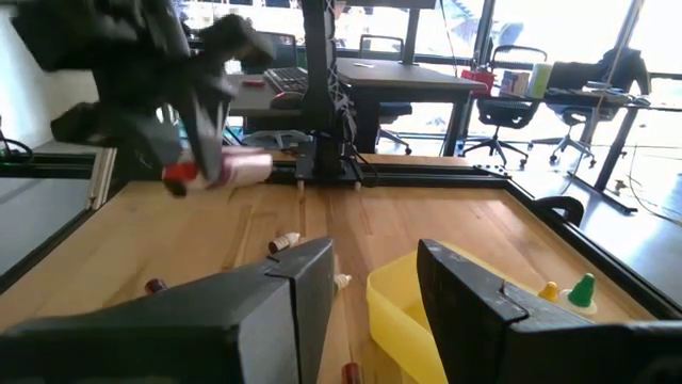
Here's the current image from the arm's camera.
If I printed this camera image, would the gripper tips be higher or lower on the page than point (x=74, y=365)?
higher
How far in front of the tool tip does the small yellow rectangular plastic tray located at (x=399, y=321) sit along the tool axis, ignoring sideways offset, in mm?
approx. 141 millimeters
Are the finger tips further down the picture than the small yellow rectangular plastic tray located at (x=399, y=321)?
no
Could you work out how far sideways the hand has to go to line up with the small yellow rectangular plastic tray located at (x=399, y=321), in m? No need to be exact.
0.03 meters to the right
